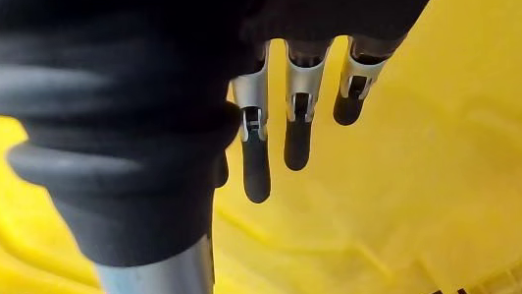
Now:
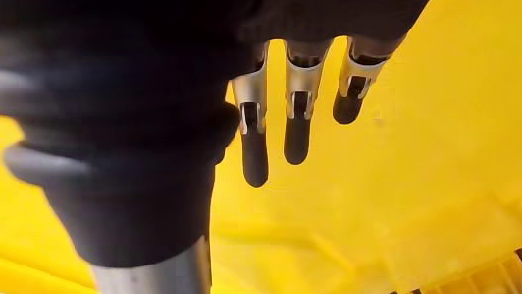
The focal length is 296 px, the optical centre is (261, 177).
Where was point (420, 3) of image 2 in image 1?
on the gripper
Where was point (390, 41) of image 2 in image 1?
on the gripper
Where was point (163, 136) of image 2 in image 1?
on the gripper
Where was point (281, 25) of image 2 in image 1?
on the gripper
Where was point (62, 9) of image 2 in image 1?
on the gripper
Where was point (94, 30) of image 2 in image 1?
on the gripper
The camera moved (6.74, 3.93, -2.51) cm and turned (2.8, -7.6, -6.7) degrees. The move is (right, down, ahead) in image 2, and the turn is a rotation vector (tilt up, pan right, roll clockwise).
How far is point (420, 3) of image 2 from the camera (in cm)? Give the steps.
Match in image 1: it moves with the camera, so can't triangulate
Depth ≈ 6.8 cm
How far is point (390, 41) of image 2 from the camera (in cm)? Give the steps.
Match in image 1: it moves with the camera, so can't triangulate
Depth ≈ 8.3 cm
